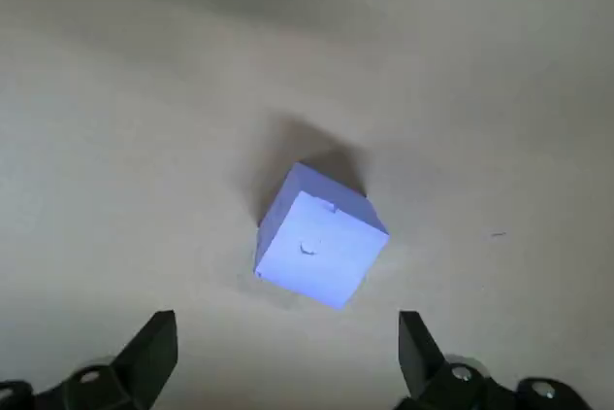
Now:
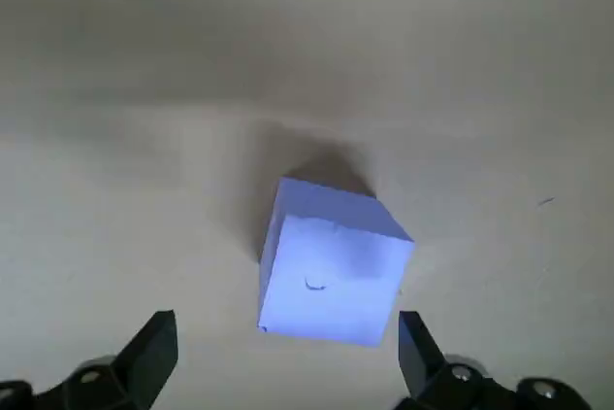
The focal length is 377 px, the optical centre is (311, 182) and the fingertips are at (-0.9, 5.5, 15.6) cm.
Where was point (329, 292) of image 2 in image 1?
[318, 258]
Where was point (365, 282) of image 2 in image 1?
[346, 256]
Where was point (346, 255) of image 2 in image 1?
[337, 232]
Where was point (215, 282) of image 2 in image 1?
[219, 234]
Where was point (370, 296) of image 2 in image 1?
[346, 268]
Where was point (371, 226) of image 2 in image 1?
[359, 216]
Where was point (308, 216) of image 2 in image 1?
[315, 196]
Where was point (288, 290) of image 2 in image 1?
[287, 249]
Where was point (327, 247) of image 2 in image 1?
[324, 222]
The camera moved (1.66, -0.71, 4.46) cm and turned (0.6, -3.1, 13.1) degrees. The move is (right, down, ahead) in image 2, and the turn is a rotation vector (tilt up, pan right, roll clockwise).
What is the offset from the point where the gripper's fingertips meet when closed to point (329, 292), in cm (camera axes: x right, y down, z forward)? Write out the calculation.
Match in image 1: (318, 258)
Lens distortion: small
Without the rotation = (318, 258) rotated by (-0.6, 3.1, -13.1) degrees = (356, 256)
Shift in y = 256 - 292 = -36 px
Pixels from centre = 256 - 182 = 74 px
Depth = (focal length * move down - pixels from centre * move ahead) / shift = (377 * (-0.71) - 74 * 4.46) / (-36) = (-267.67 - 330.04) / (-36) = -597.71 / (-36) = 16.6 cm
Right of the camera = (x - centre x) * depth / focal length = (329 - 311) * 16.6 / 377 = 0.8 cm
Down from the camera = (y - centre y) * depth / focal length = (292 - 182) * 16.6 / 377 = 4.8 cm
From the fingertips = (right, down, depth) - fingertips = (0.8, 4.8, 16.6) - (-0.9, 5.5, 15.6) = (1.7, -0.7, 1.0) cm
If I closed now, would that point be between the fingertips? maybe
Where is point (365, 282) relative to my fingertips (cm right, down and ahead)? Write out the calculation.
Match in image 1: (346, 256)
Lens distortion: small
Without the rotation = (346, 256) rotated by (-0.6, 3.1, -13.1) degrees = (383, 248)
Shift in y = 248 - 282 = -34 px
Pixels from centre = 248 - 182 = 66 px
Depth = (focal length * move down - pixels from centre * move ahead) / shift = (377 * (-0.71) - 66 * 4.46) / (-34) = (-267.67 - 294.36) / (-34) = -562.03 / (-34) = 16.5 cm
Right of the camera = (x - centre x) * depth / focal length = (365 - 311) * 16.5 / 377 = 2.4 cm
Down from the camera = (y - centre y) * depth / focal length = (282 - 182) * 16.5 / 377 = 4.4 cm
From the fingertips = (right, down, depth) - fingertips = (2.4, 4.4, 16.5) - (-0.9, 5.5, 15.6) = (3.3, -1.1, 0.9) cm
If I closed now, would that point be between the fingertips? maybe
